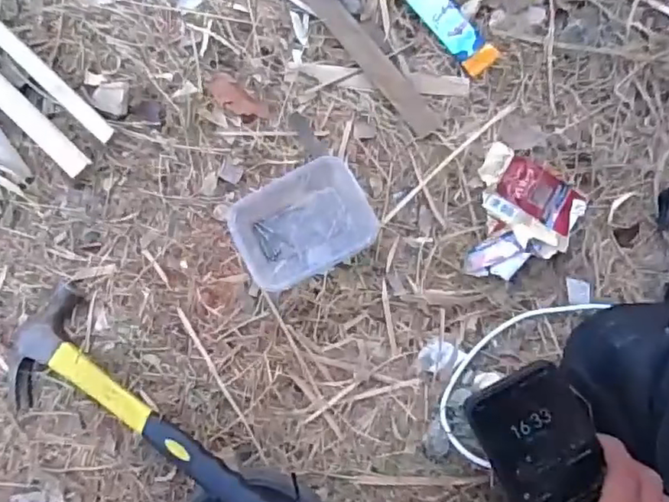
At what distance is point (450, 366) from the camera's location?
51.2 centimetres

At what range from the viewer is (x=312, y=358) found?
496mm

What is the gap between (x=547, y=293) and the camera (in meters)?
0.533

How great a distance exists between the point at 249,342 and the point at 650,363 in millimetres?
310

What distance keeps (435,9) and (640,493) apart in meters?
0.422

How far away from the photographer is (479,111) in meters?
0.539

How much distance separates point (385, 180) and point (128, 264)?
0.236 m

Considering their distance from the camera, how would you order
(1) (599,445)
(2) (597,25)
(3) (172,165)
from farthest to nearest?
(2) (597,25) > (3) (172,165) > (1) (599,445)

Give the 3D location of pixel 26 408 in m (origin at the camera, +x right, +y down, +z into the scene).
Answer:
(-0.246, 0.125, 0.450)

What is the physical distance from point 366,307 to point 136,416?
0.686ft

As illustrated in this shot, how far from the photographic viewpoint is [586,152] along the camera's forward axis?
543mm

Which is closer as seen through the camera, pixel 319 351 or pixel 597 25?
pixel 319 351

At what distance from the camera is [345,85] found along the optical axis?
0.531 metres

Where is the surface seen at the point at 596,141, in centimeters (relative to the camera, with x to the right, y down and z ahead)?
(23.9, -10.2, 54.5)

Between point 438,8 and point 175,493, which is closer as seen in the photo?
point 175,493

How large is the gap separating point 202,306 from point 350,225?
0.143m

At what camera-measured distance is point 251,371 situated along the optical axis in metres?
0.480

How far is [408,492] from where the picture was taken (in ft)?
1.617

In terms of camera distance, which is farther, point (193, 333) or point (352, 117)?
point (352, 117)

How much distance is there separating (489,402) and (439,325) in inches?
3.38

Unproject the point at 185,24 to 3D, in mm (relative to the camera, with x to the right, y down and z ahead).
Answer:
(-137, -206, 507)

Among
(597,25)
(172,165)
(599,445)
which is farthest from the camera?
(597,25)

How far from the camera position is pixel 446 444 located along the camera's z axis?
488mm
